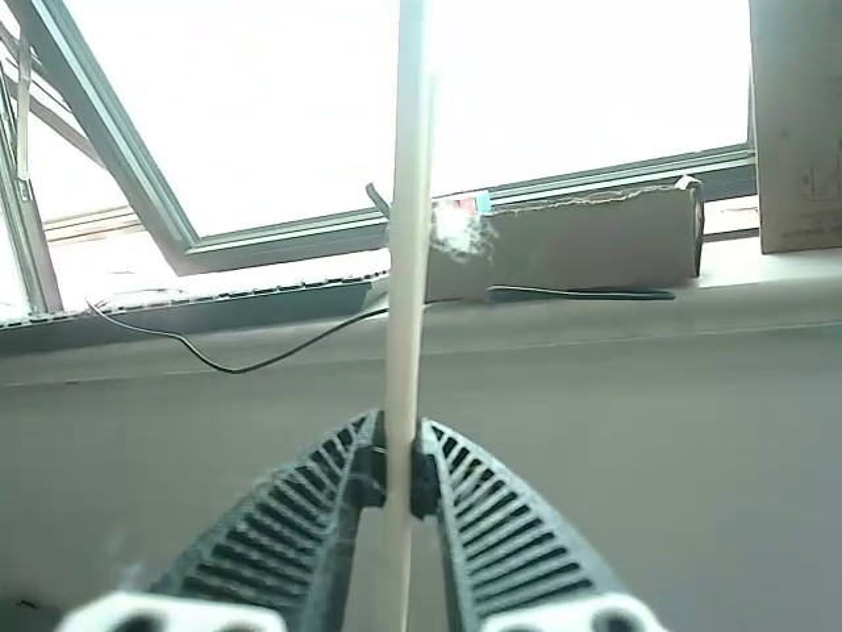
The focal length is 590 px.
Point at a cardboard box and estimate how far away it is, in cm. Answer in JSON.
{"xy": [633, 237], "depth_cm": 31.9}
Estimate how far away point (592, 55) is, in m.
0.637
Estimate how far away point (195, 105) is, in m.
0.791
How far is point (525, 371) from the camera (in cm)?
40.2
